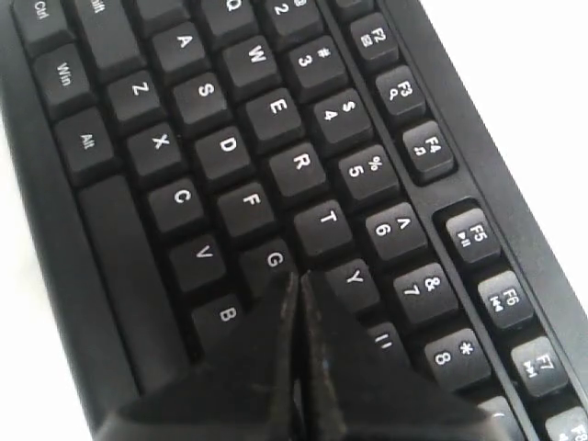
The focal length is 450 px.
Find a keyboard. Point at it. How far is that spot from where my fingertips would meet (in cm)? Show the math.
Where the fingertips would meet: pixel (299, 329), depth: about 12.0 cm
Keyboard: pixel (217, 147), depth: about 13.9 cm
Forward = object depth - fingertip depth = 13.9 - 12.0 = 1.9 cm
Right of the fingertips: about -2.5 cm
Down from the fingertips: about -5.1 cm
Straight-line distance = sqrt(forward^2 + right^2 + down^2) = sqrt(1.9^2 + (-2.5)^2 + (-5.1)^2) = 6.0 cm
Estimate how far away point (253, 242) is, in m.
0.135
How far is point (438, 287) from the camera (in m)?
0.127
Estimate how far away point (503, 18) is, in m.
0.164
